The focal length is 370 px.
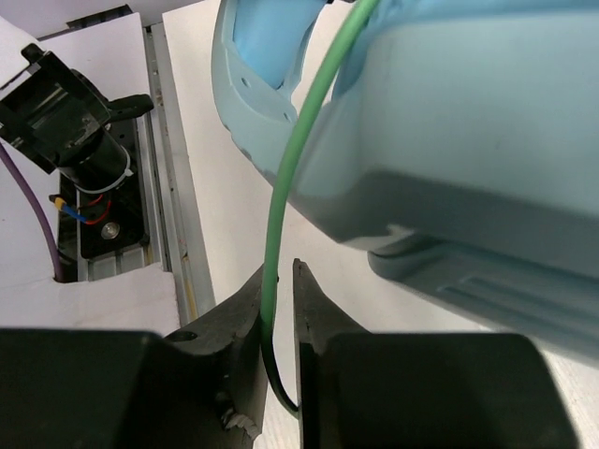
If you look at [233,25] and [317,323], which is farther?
[233,25]

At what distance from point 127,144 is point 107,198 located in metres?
0.079

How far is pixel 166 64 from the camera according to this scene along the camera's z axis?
0.503m

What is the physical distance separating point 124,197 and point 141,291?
11.1 centimetres

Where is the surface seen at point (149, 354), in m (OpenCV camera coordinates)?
(-0.014, 0.011, 0.033)

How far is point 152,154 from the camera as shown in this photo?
0.443 m

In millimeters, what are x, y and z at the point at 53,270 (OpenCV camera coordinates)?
(-256, 42, 378)

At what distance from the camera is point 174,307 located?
1.123 ft

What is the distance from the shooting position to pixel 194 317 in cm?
34.4

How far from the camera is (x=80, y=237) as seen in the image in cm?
38.3

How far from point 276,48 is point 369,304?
0.775 feet

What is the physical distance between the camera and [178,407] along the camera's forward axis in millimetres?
42

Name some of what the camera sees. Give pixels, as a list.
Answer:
- thin pale green cable (281, 206)
- ear cup (449, 140)

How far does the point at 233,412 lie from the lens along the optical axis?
0.064 meters

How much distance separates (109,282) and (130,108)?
7.13 inches

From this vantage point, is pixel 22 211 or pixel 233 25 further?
pixel 22 211

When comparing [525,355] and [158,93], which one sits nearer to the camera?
[525,355]

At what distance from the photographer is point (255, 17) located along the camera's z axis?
0.134 meters
